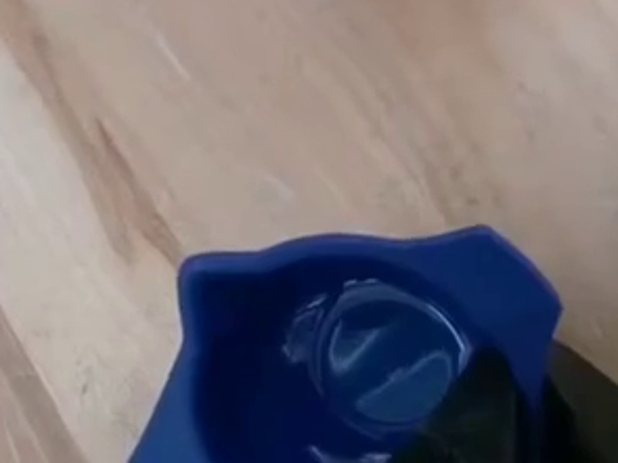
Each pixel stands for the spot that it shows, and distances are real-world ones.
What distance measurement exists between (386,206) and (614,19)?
49 mm

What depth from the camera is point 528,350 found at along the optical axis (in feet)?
0.28

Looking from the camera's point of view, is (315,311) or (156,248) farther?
(156,248)

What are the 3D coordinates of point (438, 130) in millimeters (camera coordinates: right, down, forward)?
(23, -17, 117)

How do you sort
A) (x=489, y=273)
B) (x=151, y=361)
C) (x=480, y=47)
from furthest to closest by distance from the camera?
(x=151, y=361)
(x=480, y=47)
(x=489, y=273)

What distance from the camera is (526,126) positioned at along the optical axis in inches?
4.31

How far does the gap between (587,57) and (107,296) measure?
105 millimetres

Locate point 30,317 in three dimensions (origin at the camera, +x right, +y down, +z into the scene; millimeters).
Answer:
(-59, 19, 159)

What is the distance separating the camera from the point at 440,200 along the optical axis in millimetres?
116

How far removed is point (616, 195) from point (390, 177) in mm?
39

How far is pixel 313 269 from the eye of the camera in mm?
98

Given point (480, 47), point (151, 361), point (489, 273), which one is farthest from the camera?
point (151, 361)

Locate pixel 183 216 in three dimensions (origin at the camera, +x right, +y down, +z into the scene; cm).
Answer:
(-2.4, -0.3, 14.2)

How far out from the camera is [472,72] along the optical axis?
4.51 inches

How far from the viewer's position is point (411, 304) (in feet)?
0.32

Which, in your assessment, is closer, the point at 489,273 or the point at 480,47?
the point at 489,273

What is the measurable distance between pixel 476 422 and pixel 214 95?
8.9cm

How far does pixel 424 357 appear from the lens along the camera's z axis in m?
0.10

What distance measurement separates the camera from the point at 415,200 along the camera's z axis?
0.387 ft

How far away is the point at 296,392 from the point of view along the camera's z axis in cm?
10.6

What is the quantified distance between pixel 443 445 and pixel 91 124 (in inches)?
4.45

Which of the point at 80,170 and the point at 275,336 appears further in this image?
the point at 80,170
